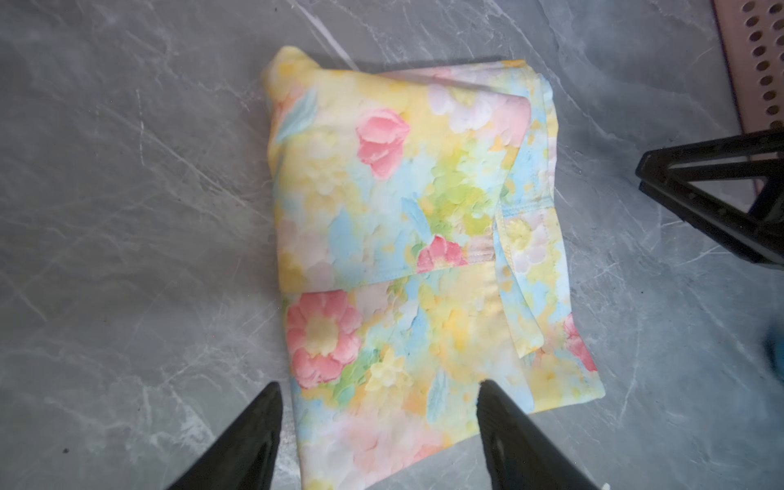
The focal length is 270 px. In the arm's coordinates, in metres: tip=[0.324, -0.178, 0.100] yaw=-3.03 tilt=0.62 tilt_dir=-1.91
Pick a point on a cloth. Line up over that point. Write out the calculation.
Cloth: pixel (423, 257)
Spot straight below the gripper: (352, 348)
Error right in the image ≈ 0.044 m
Error up in the image ≈ 0.046 m
Image right, in the arm's axes = (cos(yaw), sin(yaw)) = (cos(-3.03), sin(-3.03)) = (-0.994, -0.111)
Image up, in the arm's axes = (-sin(yaw), cos(yaw)) = (0.111, -0.994)
Move = error right · image right + error up · image up = 0.044 · (-0.994, -0.111) + 0.046 · (0.111, -0.994) = (-0.039, -0.051) m
Target = tip + move = (0.324, -0.178) + (-0.039, -0.051) = (0.285, -0.229) m
Distance to move = √((-0.039)² + (-0.051)²) = 0.064 m
Lined up before moving (within 0.02 m)? 0.064 ≥ 0.02, so no
